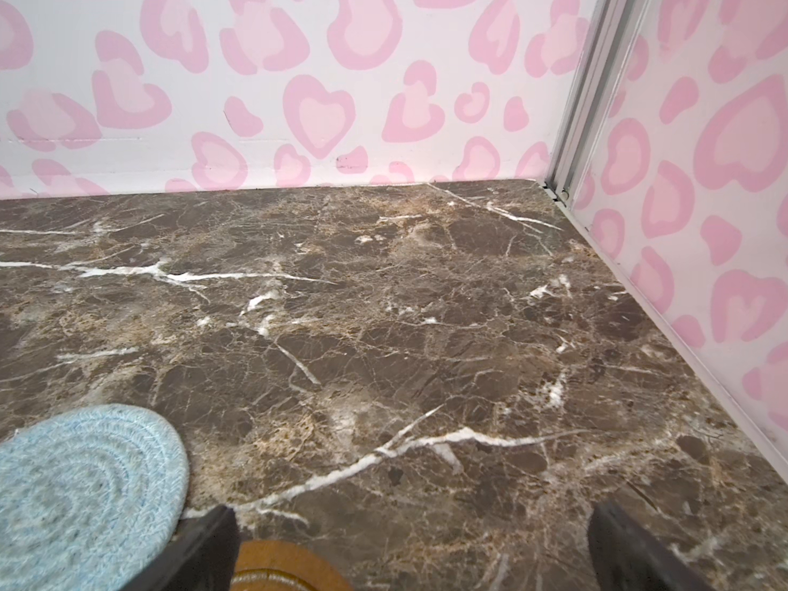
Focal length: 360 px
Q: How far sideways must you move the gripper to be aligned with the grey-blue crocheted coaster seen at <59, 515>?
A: 16.0 centimetres left.
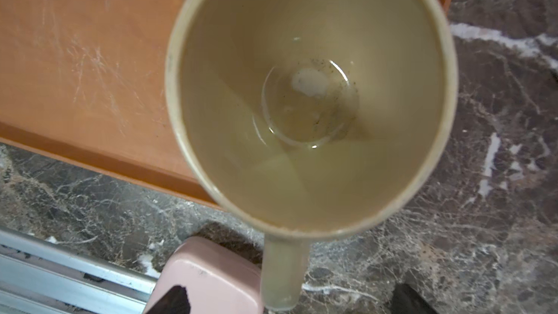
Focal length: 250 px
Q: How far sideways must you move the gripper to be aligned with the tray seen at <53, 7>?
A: 14.9 centimetres left.
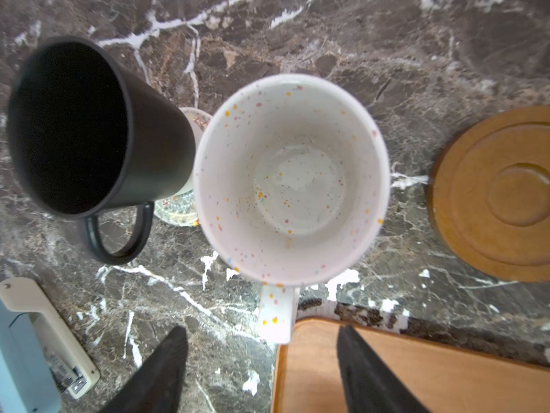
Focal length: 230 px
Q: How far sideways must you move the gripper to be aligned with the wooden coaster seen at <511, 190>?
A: 17.3 centimetres right.
